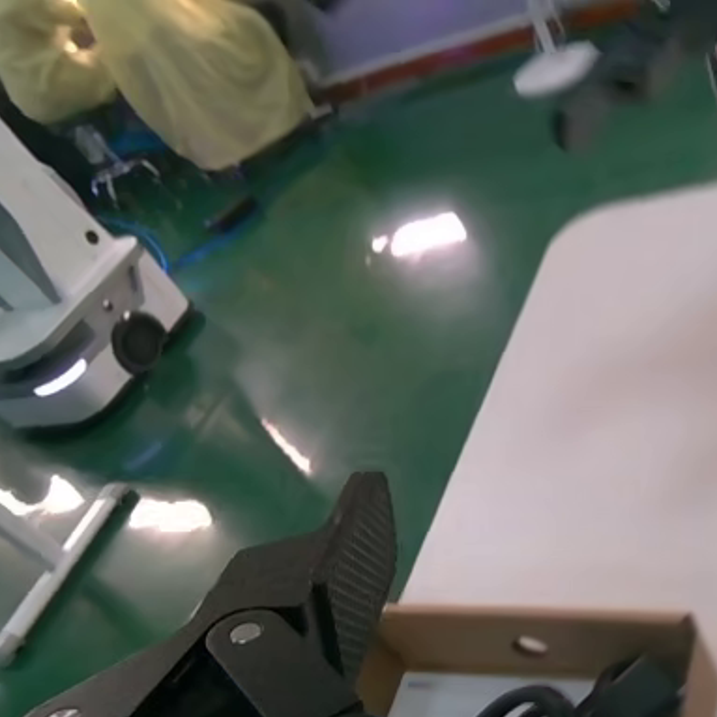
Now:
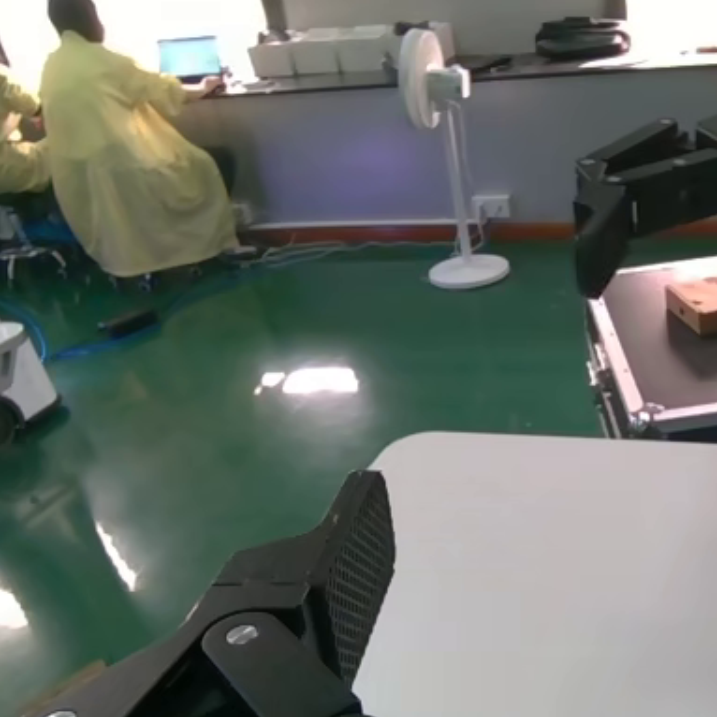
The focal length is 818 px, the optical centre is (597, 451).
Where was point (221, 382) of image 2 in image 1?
[336, 256]
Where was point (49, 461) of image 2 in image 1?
[201, 367]
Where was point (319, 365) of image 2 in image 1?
[423, 217]
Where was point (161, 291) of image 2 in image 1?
[254, 175]
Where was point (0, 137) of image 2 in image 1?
[57, 52]
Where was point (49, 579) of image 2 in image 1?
[234, 477]
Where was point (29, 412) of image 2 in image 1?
[168, 324]
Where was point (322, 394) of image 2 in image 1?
[434, 248]
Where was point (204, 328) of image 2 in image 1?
[305, 202]
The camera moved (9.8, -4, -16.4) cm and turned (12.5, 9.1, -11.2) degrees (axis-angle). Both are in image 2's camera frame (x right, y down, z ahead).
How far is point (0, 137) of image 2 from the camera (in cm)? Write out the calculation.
Match in image 1: (57, 52)
Lens distortion: too large to triangulate
Estimated depth ~ 365.5 cm
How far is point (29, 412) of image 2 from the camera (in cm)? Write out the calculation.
Match in image 1: (168, 324)
Lens distortion: too large to triangulate
Estimated depth ~ 260.2 cm
